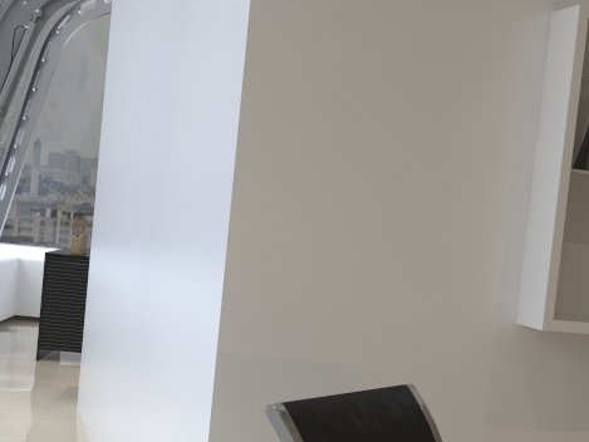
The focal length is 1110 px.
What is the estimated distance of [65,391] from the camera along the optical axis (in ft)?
25.3

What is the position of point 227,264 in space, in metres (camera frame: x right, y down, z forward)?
(-0.18, 0.12, 3.05)

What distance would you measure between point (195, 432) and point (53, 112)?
344 inches

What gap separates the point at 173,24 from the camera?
442 cm

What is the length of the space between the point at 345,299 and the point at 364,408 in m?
0.52

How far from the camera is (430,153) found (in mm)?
3184

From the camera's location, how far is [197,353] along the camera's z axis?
3.32 m

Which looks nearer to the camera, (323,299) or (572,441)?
(323,299)

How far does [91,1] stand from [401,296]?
8.40 m

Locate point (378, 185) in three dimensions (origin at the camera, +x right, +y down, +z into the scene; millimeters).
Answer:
(238, -101, 3147)

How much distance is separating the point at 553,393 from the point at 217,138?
1262 mm

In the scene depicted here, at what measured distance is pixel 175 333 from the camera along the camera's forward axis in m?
3.75

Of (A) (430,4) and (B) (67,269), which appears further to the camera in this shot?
(B) (67,269)

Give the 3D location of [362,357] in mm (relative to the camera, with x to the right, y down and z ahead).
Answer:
(192, 388, 3154)

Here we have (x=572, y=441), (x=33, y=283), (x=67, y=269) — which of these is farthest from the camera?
(x=33, y=283)

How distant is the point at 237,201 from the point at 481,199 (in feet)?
2.36

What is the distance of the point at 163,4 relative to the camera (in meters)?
4.76

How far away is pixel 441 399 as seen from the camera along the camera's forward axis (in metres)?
3.22

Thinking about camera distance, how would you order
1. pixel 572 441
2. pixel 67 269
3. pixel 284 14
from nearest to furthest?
pixel 284 14 < pixel 572 441 < pixel 67 269

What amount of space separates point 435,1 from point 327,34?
334mm

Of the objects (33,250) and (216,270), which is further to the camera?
(33,250)

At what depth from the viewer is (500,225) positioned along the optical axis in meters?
3.25

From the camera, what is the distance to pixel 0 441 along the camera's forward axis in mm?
6042
